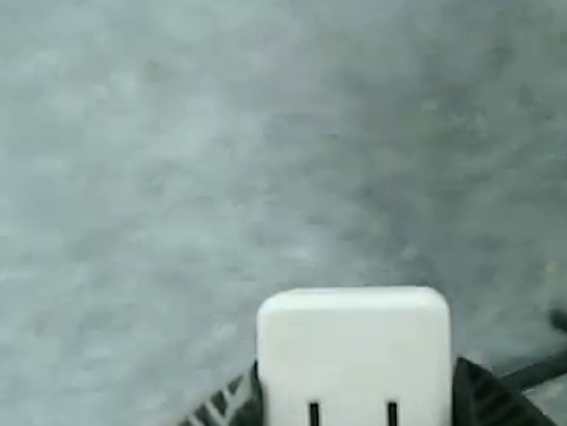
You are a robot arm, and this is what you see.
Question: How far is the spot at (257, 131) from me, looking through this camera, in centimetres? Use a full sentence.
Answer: The spot at (257, 131) sits 20.9 cm from the camera.

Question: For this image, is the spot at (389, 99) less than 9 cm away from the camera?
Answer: no

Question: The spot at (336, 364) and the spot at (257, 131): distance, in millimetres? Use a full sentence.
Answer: Measured point to point, the spot at (336, 364) and the spot at (257, 131) are 107 mm apart.

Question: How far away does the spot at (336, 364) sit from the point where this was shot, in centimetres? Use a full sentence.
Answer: The spot at (336, 364) appears at a camera distance of 11.4 cm.

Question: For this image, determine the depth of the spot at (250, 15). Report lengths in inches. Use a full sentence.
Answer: The spot at (250, 15) appears at a camera distance of 8.3 in.

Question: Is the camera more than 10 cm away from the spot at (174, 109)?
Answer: yes

